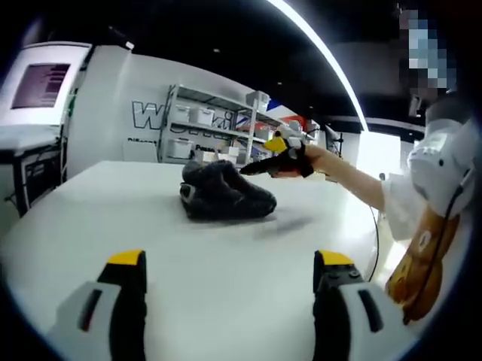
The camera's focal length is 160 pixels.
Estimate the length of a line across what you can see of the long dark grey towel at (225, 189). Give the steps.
Actual span ≈ 17.0 cm
Edge pixels: (180, 191), (263, 189)
Span in the image = √((263 - 180)² + (191 - 189)²) = 83 px
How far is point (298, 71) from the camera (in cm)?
297.8
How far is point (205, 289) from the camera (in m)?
0.122
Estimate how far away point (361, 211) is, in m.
0.480
